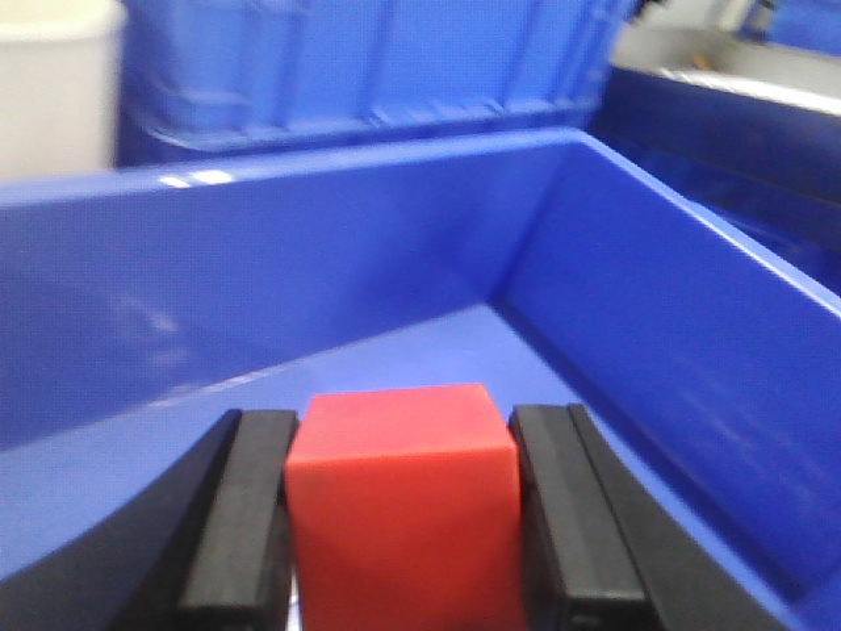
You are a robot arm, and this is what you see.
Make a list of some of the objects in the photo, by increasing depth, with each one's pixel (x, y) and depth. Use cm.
white cylindrical container: [59, 71], 32.5 cm
blue plastic bin: [138, 308], 37.1 cm
blue plastic bin: [204, 78], 37.9 cm

